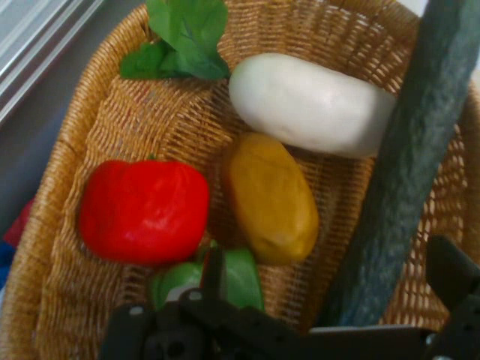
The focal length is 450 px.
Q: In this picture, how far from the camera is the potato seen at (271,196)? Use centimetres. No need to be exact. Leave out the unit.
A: 28
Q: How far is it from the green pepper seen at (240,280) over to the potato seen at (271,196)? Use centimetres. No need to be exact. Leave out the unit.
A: 5
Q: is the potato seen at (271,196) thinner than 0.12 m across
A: yes
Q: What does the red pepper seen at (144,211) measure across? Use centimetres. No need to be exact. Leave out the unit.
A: 8
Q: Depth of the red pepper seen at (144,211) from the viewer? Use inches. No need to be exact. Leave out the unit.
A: 10
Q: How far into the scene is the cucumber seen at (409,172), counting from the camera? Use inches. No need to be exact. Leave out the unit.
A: 11
